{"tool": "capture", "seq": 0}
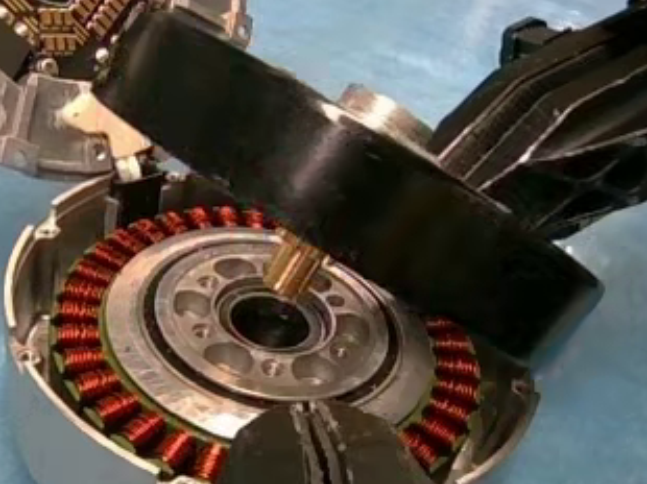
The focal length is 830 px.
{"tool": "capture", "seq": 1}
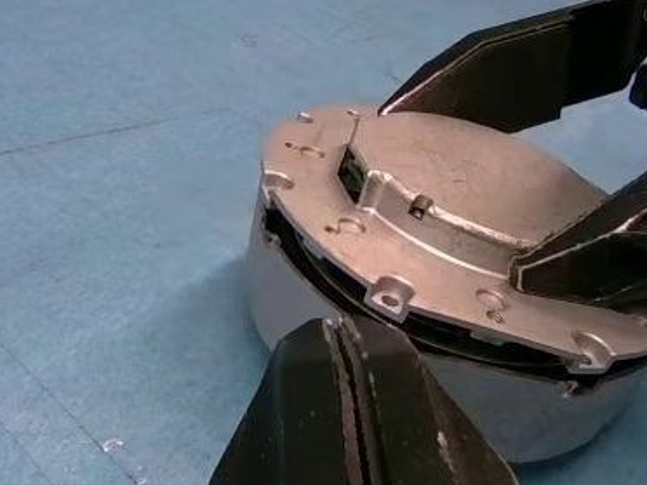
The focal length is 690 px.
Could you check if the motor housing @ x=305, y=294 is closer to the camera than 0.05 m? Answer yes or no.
no
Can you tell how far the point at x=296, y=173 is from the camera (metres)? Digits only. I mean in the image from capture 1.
0.14
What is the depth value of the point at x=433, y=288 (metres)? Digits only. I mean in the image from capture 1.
0.12
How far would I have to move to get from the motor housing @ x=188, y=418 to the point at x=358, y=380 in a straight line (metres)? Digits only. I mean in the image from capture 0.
0.03
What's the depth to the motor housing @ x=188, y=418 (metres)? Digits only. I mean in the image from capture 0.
0.12
